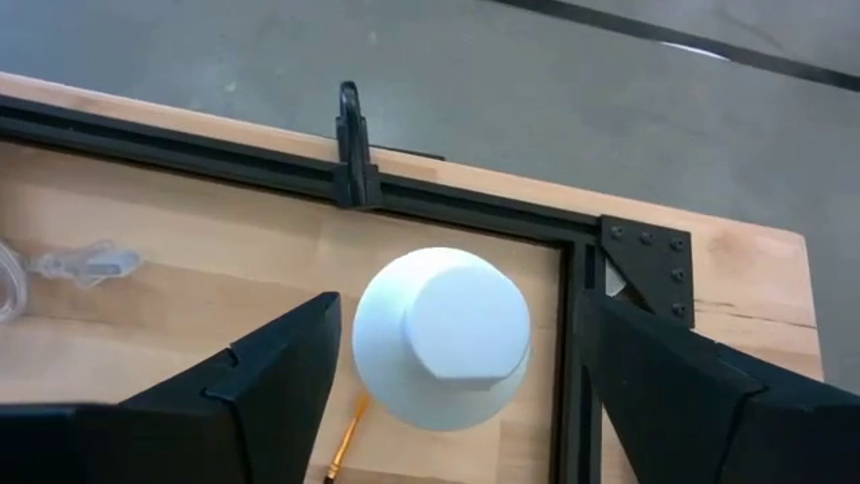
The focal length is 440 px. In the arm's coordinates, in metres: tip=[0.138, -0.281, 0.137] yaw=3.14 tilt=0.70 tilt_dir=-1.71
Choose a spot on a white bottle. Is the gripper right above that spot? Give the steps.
White bottle: at (441, 335)
Spot straight below the gripper: (469, 312)
Error right in the picture ≈ -0.010 m
Error up in the picture ≈ -0.007 m
Picture right, in the arm's axes = (cos(yaw), sin(yaw)) = (cos(3.14), sin(3.14)) = (-1.000, 0.002)
Picture up, in the arm's axes = (-sin(yaw), cos(yaw)) = (-0.002, -1.000)
Move = error right * picture right + error up * picture up = -0.010 * (-1.000, 0.002) + (-0.007) * (-0.002, -1.000) = (0.010, 0.007) m
New position = tip + move = (0.138, -0.281) + (0.010, 0.007) = (0.148, -0.274) m
Length of the move = sqrt(0.010^2 + 0.007^2) = 0.012 m
Lined up (within 0.02 m)? 0.012 < 0.02, so yes
